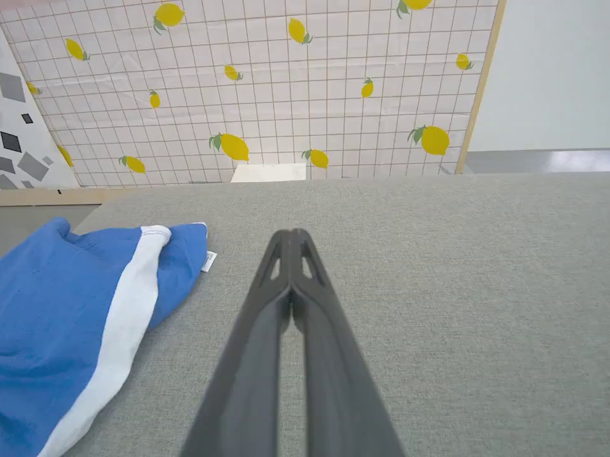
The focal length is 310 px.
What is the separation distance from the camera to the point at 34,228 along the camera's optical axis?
3.150ft

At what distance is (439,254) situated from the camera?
309 millimetres

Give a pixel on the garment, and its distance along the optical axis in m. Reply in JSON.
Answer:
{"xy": [45, 343], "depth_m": 0.193}

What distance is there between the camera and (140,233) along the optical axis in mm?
282

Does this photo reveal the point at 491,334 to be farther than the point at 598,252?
No

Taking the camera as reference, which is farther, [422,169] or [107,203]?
[422,169]

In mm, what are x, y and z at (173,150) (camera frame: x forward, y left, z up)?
(924, 410, 243)

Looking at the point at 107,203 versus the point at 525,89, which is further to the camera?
the point at 525,89

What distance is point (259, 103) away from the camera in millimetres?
837

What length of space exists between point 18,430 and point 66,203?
3.786 feet

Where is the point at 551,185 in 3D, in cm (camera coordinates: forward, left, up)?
(41.9, -31.9, 5.7)

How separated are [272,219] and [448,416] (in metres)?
0.245

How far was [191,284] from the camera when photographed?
27.3 cm

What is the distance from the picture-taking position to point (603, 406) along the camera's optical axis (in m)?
0.203

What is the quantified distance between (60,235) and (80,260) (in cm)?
4.7

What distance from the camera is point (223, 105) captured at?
83.7 centimetres

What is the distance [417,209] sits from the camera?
1.227ft

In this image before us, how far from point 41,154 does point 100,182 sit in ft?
0.647
